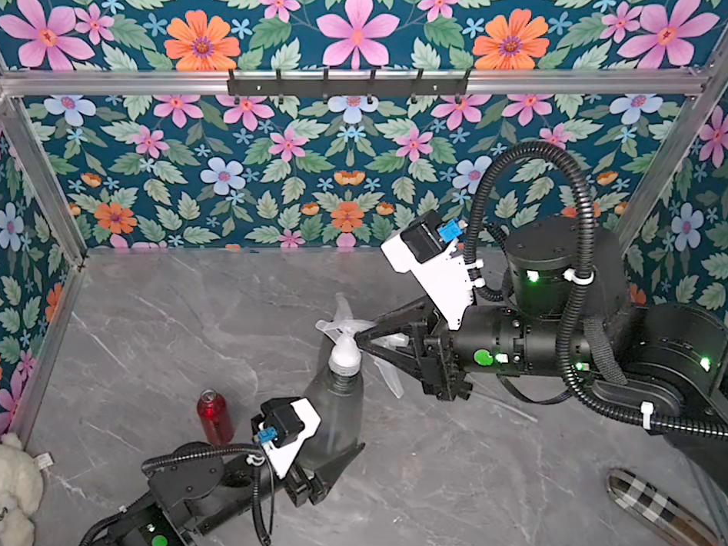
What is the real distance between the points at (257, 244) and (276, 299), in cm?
17.1
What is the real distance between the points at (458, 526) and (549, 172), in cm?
69.6
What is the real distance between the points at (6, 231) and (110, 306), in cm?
23.2
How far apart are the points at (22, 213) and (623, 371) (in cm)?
106.3
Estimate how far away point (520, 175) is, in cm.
112.8
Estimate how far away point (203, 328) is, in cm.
110.5
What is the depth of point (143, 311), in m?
1.139
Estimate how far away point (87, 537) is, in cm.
55.2
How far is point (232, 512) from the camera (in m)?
0.603
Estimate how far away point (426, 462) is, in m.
0.928
